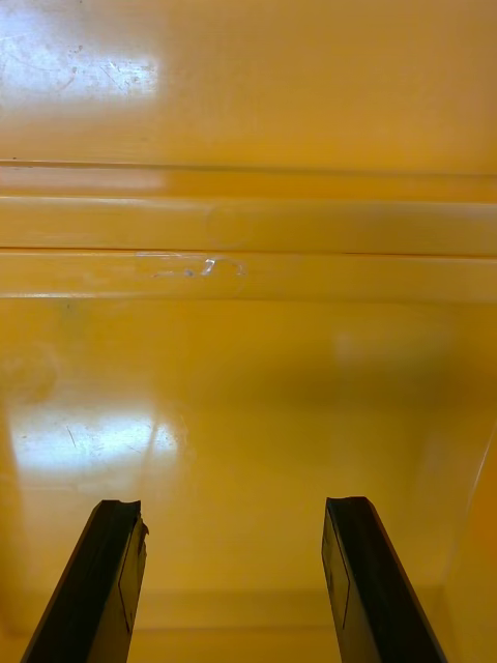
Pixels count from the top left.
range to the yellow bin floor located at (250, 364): 7.9 in
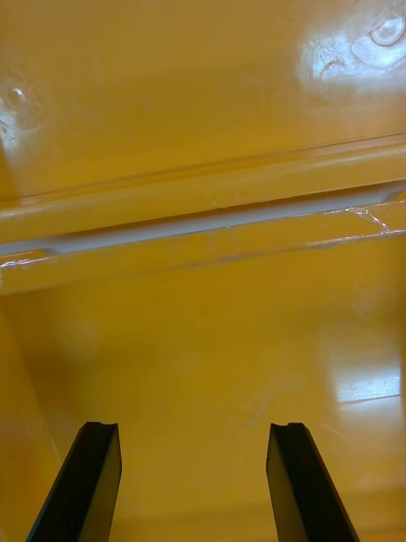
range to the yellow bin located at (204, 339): 9.1 in
